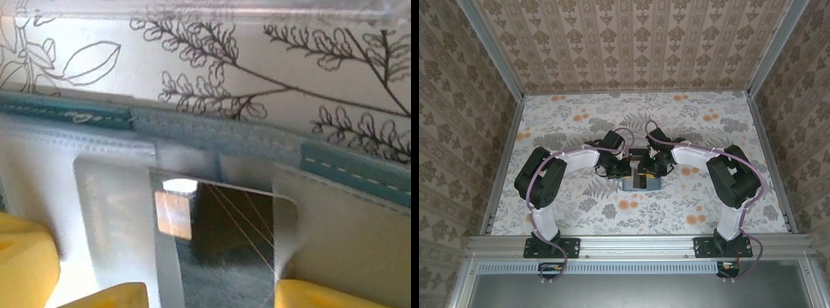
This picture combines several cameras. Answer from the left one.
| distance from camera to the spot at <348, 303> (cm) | 8 |
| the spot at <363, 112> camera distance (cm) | 8 |
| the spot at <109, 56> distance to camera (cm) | 10 |
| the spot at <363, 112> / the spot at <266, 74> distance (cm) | 2 |
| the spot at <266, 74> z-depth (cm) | 8 |
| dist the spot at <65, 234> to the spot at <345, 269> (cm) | 8 |
